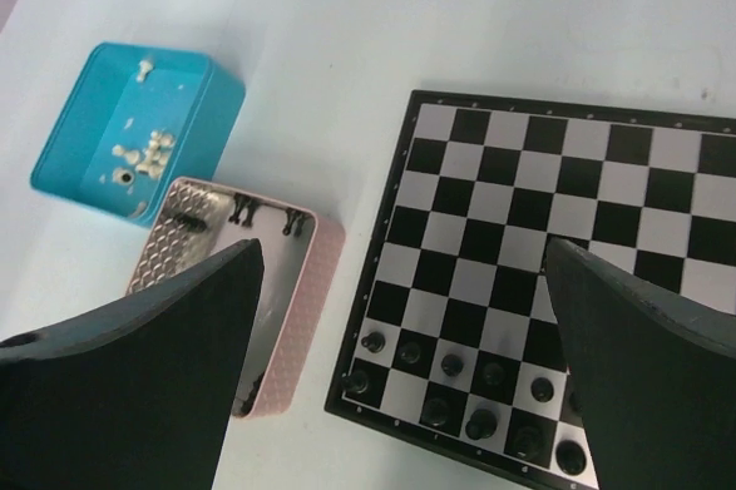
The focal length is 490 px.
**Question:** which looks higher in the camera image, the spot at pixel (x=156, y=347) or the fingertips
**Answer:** The fingertips

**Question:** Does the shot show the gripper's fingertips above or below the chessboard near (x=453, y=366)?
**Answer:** Above

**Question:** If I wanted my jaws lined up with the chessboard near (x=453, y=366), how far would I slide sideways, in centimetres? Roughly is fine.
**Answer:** Right 3 cm

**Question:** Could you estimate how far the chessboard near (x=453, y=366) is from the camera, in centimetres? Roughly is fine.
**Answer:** 35 cm

